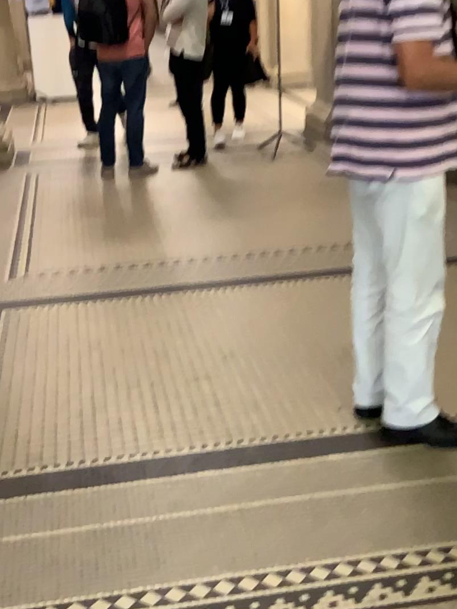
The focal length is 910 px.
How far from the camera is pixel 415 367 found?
2.88 metres

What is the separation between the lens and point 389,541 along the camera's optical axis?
248 cm

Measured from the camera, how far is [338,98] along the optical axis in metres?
2.66

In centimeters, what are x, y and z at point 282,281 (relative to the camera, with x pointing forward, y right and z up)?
(445, 27, 11)

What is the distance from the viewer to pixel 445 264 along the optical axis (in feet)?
14.7

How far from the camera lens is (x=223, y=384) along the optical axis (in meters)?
3.43

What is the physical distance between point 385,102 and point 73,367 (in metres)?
1.72

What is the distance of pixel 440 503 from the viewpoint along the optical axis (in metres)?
2.64

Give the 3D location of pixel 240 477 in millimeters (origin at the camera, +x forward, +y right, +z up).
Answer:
(2824, 36, -532)

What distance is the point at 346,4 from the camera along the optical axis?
2591mm

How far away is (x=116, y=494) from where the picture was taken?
9.08 feet

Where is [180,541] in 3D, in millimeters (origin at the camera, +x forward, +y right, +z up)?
(2524, -132, -649)

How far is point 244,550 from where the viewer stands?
2.48 m
